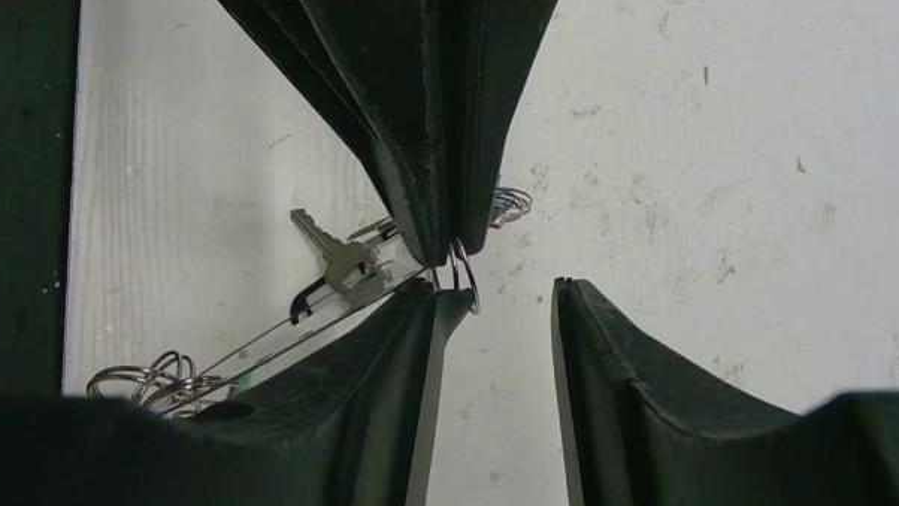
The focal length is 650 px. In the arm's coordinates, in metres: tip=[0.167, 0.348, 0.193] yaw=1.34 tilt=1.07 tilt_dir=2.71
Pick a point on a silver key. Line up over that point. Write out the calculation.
Silver key: at (348, 258)
Going straight down, the gripper lands at: (368, 304)
Gap right in the picture ~ -0.010 m
Gap up in the picture ~ 0.022 m
Picture right, in the arm's axes = (cos(yaw), sin(yaw)) = (cos(1.34), sin(1.34)) = (0.229, 0.973)
Picture up, in the arm's axes = (-sin(yaw), cos(yaw)) = (-0.973, 0.229)
Move = gap right * picture right + gap up * picture up = -0.010 * (0.229, 0.973) + 0.022 * (-0.973, 0.229) = (-0.024, -0.005) m
Goal = tip + move = (0.167, 0.348) + (-0.024, -0.005) = (0.143, 0.343) m
Length of the move = sqrt((-0.024)**2 + (-0.005)**2) = 0.025 m
Lined up before the move (within 0.02 m)? 0.025 >= 0.02, so no
